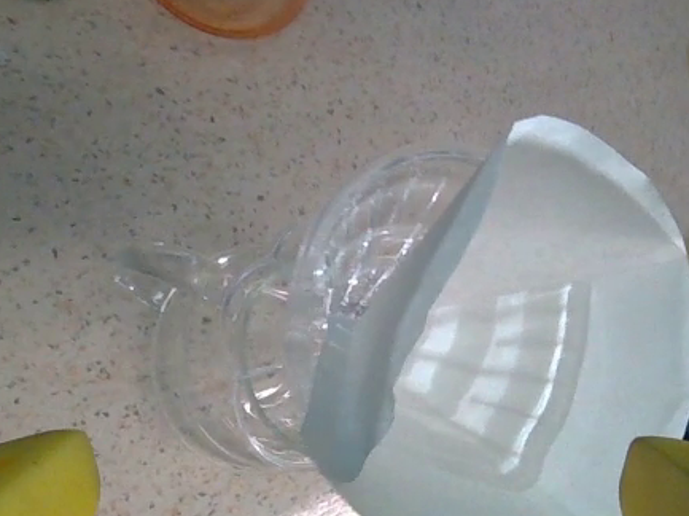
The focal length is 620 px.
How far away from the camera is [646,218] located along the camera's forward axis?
0.166 metres

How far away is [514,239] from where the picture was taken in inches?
7.00

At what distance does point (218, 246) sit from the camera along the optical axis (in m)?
0.315

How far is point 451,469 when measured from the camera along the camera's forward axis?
15.3 centimetres

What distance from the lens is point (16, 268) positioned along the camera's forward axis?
27.1cm

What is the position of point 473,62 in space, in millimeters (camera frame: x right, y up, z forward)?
(89, 134, 420)

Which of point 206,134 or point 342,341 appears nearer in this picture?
point 342,341

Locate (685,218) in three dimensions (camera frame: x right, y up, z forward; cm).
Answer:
(27.7, 3.2, 49.9)

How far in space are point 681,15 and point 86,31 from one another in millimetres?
515

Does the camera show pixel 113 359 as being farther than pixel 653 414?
Yes

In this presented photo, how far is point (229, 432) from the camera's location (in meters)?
0.301

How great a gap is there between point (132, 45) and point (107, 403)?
6.96 inches

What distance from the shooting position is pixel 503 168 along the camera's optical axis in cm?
14.8

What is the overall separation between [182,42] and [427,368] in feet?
0.753

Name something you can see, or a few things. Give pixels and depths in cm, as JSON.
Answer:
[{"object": "white paper coffee filter", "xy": [524, 352], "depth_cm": 18.6}]

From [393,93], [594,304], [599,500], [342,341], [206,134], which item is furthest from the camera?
[393,93]

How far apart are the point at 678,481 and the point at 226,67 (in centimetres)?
30.7

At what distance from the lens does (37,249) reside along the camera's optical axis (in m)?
0.276
